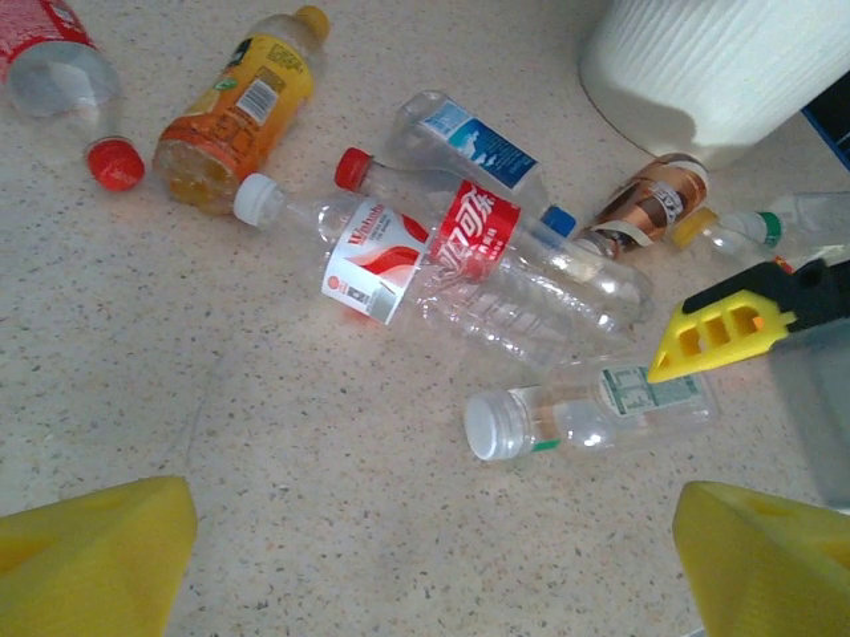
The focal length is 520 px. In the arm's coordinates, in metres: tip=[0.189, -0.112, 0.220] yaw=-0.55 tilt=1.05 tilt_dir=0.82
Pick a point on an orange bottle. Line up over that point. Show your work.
Orange bottle: pixel (246, 106)
Going straight down, the gripper lands at: (300, 582)
Offset right in the picture ~ -0.078 m
Offset up in the picture ~ 0.268 m
Picture right, in the arm's axes = (cos(yaw), sin(yaw)) = (cos(-0.55), sin(-0.55)) = (0.853, -0.523)
Picture up, in the arm's axes = (-sin(yaw), cos(yaw)) = (0.523, 0.853)
Move = offset right * picture right + offset up * picture up = -0.078 * (0.853, -0.523) + 0.268 * (0.523, 0.853) = (0.074, 0.269) m
New position = tip + move = (0.189, -0.112) + (0.074, 0.269) = (0.263, 0.157) m
Length of the move = sqrt(0.074**2 + 0.269**2) = 0.279 m
Lined up to begin with (within 0.02 m)? 0.279 >= 0.02, so no
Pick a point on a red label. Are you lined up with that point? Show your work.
Red label: pixel (445, 259)
Going straight down, the gripper lands at: (300, 582)
Offset right in the picture ~ 0.068 m
Offset up in the picture ~ 0.198 m
Picture right, in the arm's axes = (cos(yaw), sin(yaw)) = (cos(-0.55), sin(-0.55)) = (0.853, -0.523)
Picture up, in the arm's axes = (-sin(yaw), cos(yaw)) = (0.523, 0.853)
Move = offset right * picture right + offset up * picture up = 0.068 * (0.853, -0.523) + 0.198 * (0.523, 0.853) = (0.162, 0.133) m
New position = tip + move = (0.189, -0.112) + (0.162, 0.133) = (0.351, 0.021) m
Length of the move = sqrt(0.162**2 + 0.133**2) = 0.210 m
Lined up (within 0.02 m)? 0.210 >= 0.02, so no
